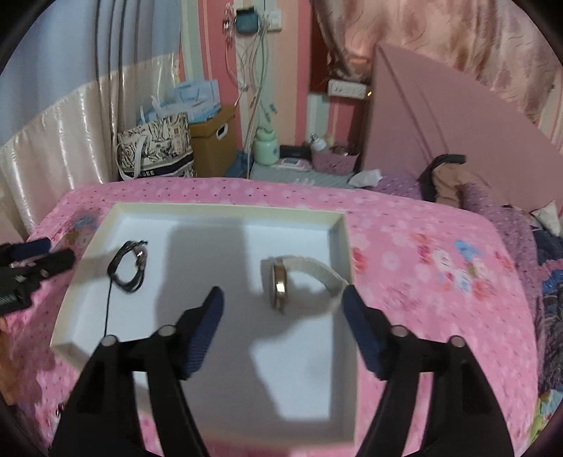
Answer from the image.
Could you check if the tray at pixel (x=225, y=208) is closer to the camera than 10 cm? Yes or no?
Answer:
no
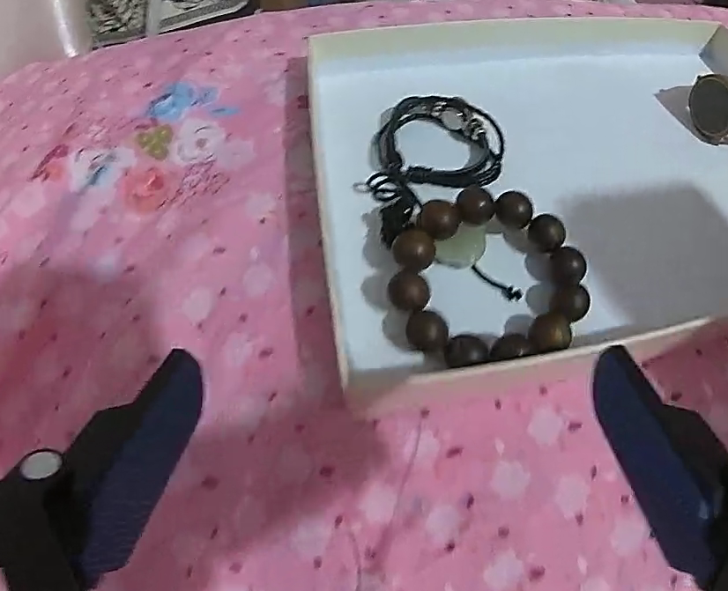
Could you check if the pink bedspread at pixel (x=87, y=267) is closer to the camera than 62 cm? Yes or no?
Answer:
yes
